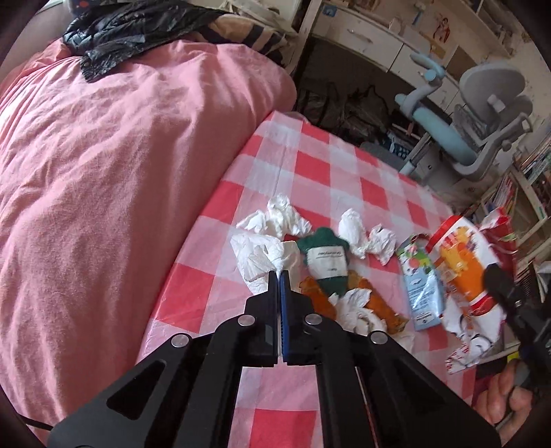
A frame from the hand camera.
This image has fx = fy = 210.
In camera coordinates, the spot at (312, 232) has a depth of 9 inches.
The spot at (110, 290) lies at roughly 5 inches from the camera.
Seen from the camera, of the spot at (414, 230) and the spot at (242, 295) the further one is the spot at (414, 230).
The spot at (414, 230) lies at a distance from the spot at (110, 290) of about 16 inches.
